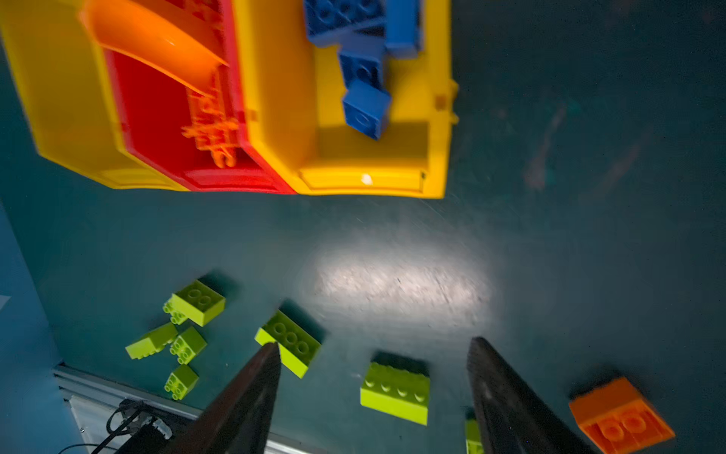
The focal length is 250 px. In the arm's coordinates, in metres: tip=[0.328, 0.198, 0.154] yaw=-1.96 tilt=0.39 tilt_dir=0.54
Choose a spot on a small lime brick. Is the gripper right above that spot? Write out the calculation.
Small lime brick: at (157, 338)
Going straight down, the gripper lands at: (411, 231)
Offset right in the image ≈ -0.331 m
Offset up in the image ≈ -0.165 m
Image right, in the arm's axes = (cos(yaw), sin(yaw)) = (cos(-1.96), sin(-1.96)) = (-0.379, -0.925)
Image up, in the arm's axes = (-sin(yaw), cos(yaw)) = (0.925, -0.379)
Move = offset right · image right + offset up · image up = -0.331 · (-0.379, -0.925) + (-0.165) · (0.925, -0.379) = (-0.027, 0.369) m
New position = tip + move = (0.328, 0.198) + (-0.027, 0.369) = (0.301, 0.567) m
Length of the move = √((-0.027)² + 0.369²) = 0.370 m
Lined up (within 0.02 m)? 0.370 ≥ 0.02, so no
